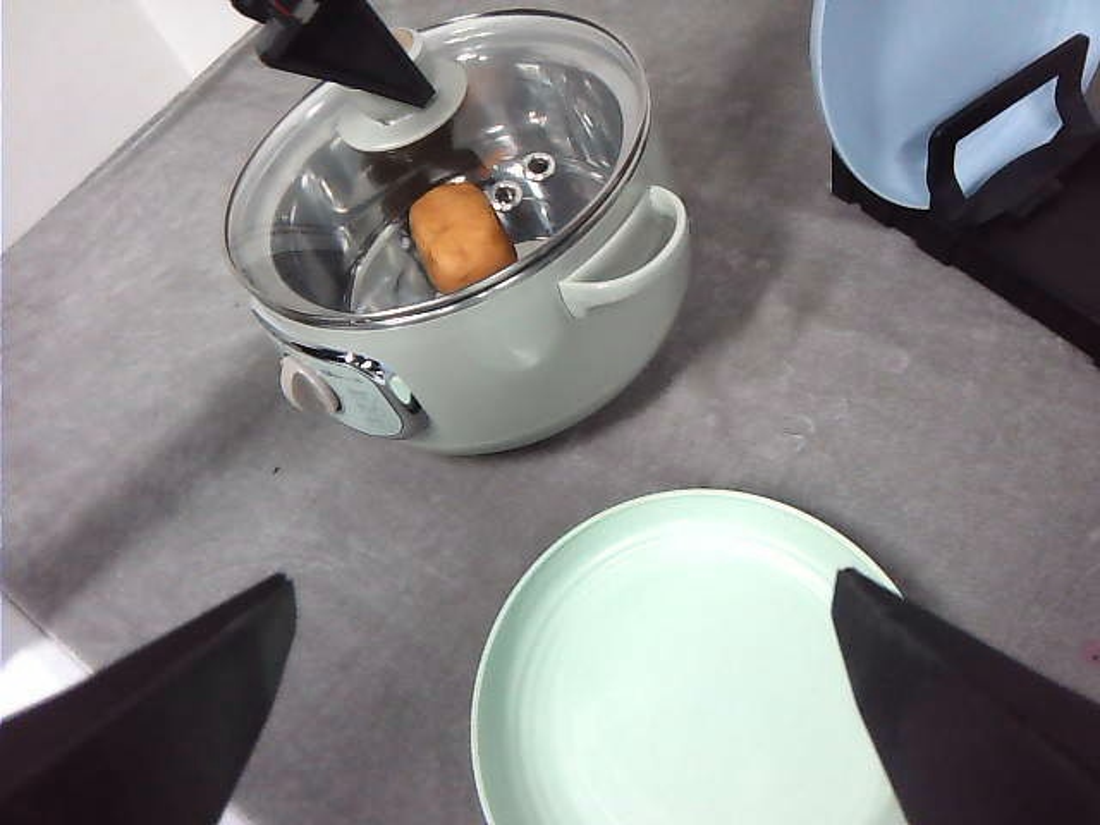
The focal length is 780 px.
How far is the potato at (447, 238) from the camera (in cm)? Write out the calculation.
Real size ≈ 4.9 cm
Opposite edges: (418, 253), (495, 215)
Size in the image = √((495 − 418)² + (253 − 215)²) = 86 px
Distance = focal length × real size / size in the image = 780 × 4.9 / 86 = 44.4 cm
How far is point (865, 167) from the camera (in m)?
0.428
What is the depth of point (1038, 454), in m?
0.375
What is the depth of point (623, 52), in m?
0.411
